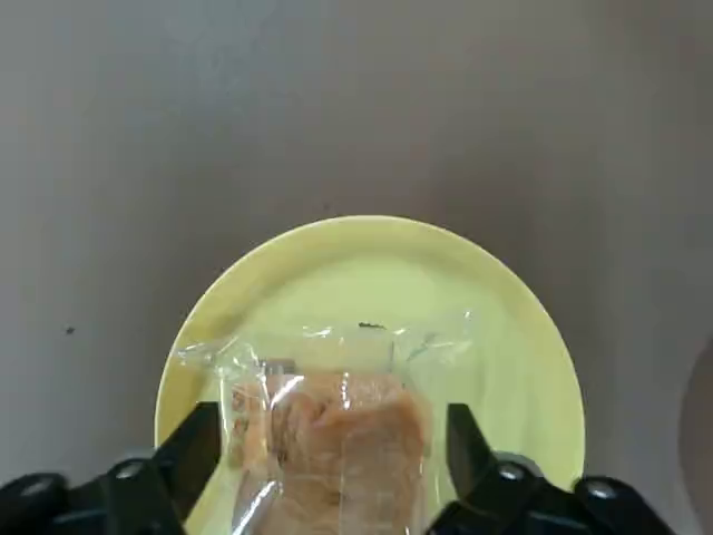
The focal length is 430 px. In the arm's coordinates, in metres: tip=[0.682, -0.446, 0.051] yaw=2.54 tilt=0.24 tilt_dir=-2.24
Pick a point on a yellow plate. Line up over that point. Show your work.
Yellow plate: pixel (362, 268)
Going straight down, the gripper lands at: (335, 413)
Offset right in the image ≈ 0.010 m
Offset up in the image ≈ 0.059 m
Image right, in the arm's axes = (cos(yaw), sin(yaw)) = (cos(2.54), sin(2.54)) = (-0.824, 0.566)
Image up, in the arm's axes = (-sin(yaw), cos(yaw)) = (-0.566, -0.824)
Move = offset right × image right + offset up × image up = 0.010 × (-0.824, 0.566) + 0.059 × (-0.566, -0.824) = (-0.042, -0.043) m
Goal = tip + move = (0.682, -0.446) + (-0.042, -0.043) = (0.640, -0.489) m
Length of the move = √((-0.042)² + (-0.043)²) = 0.060 m
Already lined up (within 0.02 m)? 0.060 ≥ 0.02, so no
